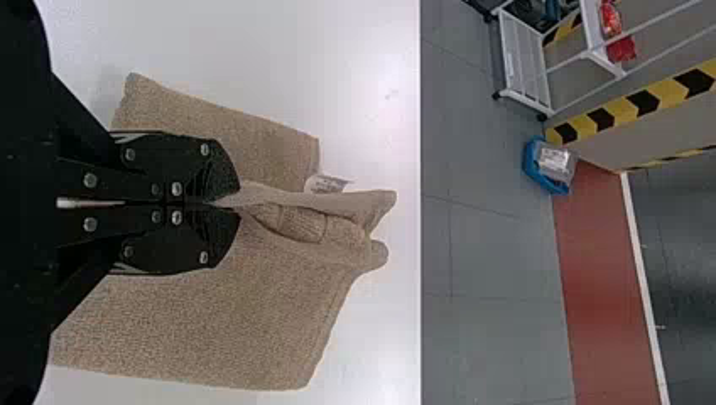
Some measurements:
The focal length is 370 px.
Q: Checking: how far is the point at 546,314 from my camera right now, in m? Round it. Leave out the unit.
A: 1.8
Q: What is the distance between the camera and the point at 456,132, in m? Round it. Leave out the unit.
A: 1.7
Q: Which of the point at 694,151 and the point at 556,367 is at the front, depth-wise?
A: point at 556,367
